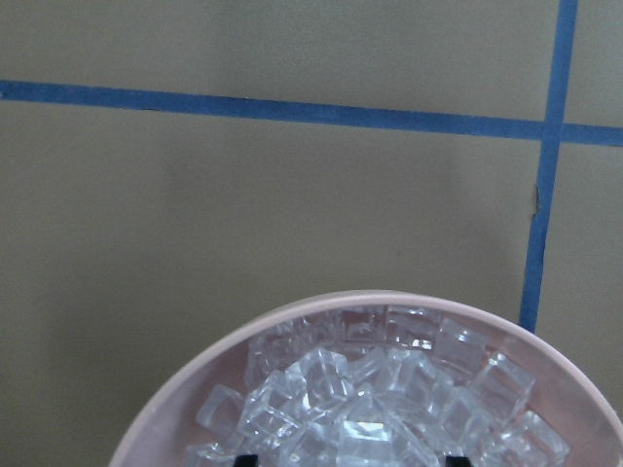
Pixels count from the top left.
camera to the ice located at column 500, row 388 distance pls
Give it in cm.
Depth: 19.6 cm.

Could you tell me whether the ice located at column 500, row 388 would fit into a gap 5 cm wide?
Yes

